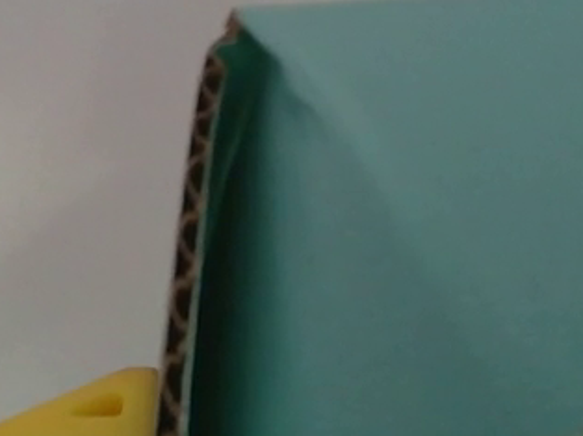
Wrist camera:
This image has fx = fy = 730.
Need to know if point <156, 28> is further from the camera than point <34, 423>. yes
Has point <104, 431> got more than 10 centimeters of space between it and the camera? no
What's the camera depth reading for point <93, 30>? 21.5 centimeters
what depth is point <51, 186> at 21.6 centimeters
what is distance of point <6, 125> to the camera 21.2 centimeters
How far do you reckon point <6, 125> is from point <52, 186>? 2.4 centimeters
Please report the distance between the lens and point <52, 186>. 21.6 centimeters
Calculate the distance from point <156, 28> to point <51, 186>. 5.9 centimeters
